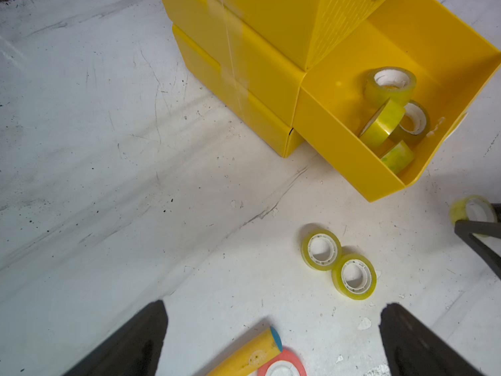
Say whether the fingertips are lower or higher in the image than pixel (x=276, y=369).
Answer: higher
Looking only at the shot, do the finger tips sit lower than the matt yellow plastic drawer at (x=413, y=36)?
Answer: yes
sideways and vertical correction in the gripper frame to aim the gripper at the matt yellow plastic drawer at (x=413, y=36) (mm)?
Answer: 162 millimetres right, 119 millimetres up
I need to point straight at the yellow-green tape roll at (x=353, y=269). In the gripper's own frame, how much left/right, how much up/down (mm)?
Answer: 97 millimetres right, 124 millimetres down
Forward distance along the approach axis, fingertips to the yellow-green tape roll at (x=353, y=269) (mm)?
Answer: 145 millimetres
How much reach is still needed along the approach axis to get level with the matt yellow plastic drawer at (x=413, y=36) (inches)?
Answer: 9.8 inches
